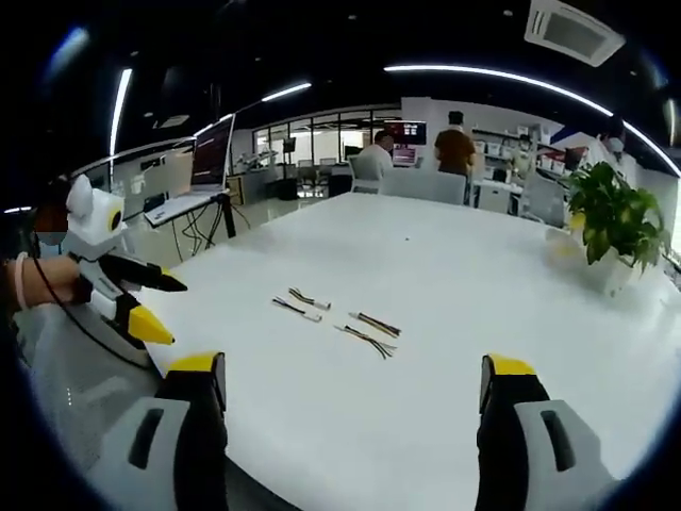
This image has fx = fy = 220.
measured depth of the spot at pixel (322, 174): 509.2 centimeters
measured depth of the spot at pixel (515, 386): 6.3 centimeters
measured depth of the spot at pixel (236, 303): 35.5 centimeters
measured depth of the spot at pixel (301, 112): 479.6 centimeters
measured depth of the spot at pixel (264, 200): 487.5 centimeters
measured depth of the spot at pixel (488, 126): 361.9 centimeters
